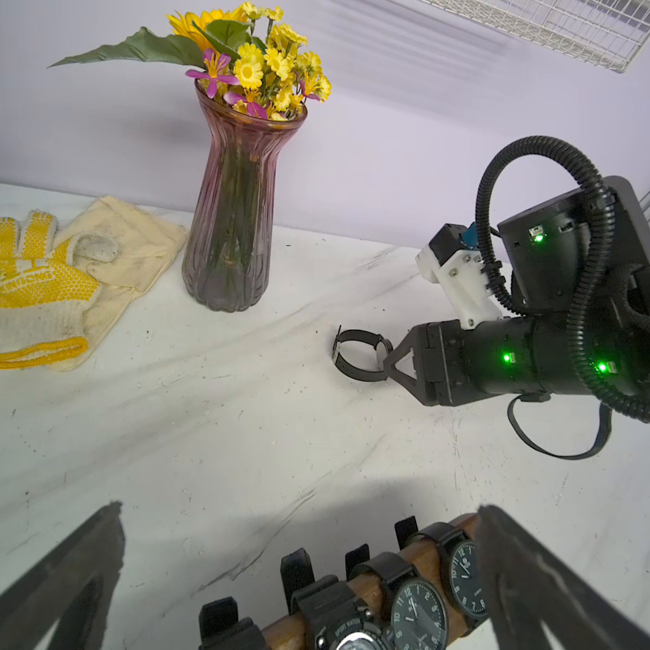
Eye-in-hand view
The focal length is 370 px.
does the brown wooden bar at (x=428, y=555) fall within 5 inches of gripper tips
Answer yes or no.
Answer: no
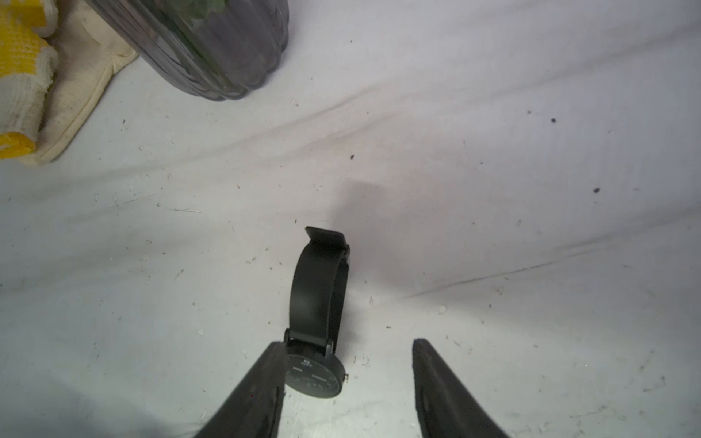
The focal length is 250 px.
does the dial at (x=317, y=376) fall within 4 inches of gripper tips
Answer yes or no.
Answer: yes
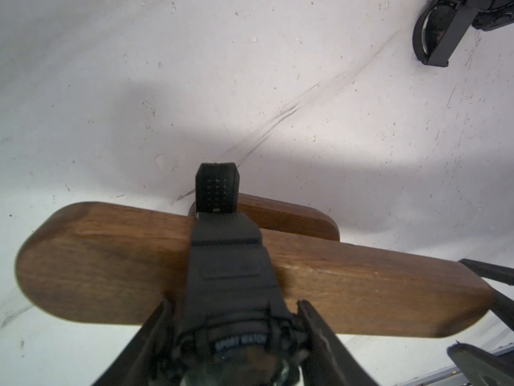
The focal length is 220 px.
does the black sport watch at (x=227, y=268) fall within 2 inches of gripper tips
Answer yes or no.
Answer: yes
